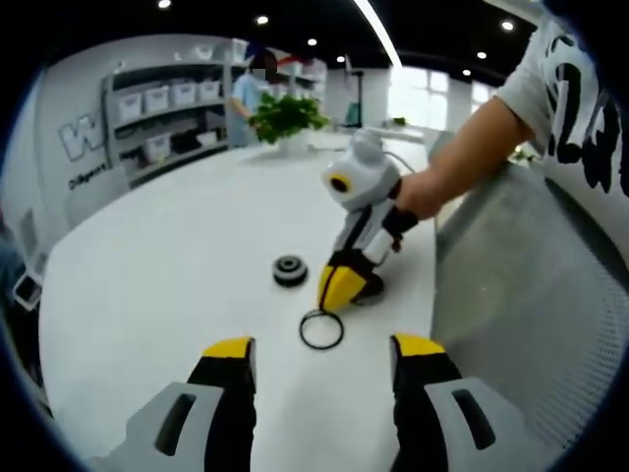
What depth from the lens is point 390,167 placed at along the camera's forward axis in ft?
0.69

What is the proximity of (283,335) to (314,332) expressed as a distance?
0.03 meters

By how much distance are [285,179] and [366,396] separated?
1.890 ft

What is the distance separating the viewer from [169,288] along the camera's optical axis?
23.5 centimetres

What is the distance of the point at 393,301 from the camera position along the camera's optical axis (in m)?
0.23

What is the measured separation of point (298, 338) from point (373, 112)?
5.30m

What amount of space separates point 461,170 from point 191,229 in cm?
47.0

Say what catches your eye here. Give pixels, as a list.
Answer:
- ring [321,329]

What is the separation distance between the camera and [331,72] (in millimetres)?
3914

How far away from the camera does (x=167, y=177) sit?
0.79m

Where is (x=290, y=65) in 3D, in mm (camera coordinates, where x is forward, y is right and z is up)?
(2641, -476, 3038)

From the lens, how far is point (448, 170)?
0.694 ft

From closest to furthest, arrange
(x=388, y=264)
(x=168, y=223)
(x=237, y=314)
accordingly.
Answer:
1. (x=237, y=314)
2. (x=388, y=264)
3. (x=168, y=223)

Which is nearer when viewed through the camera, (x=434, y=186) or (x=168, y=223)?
(x=434, y=186)

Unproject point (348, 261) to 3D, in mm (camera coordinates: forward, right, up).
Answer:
(213, 31, -21)

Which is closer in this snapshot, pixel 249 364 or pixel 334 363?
pixel 249 364

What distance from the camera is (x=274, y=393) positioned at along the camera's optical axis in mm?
140

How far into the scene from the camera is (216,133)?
2275mm
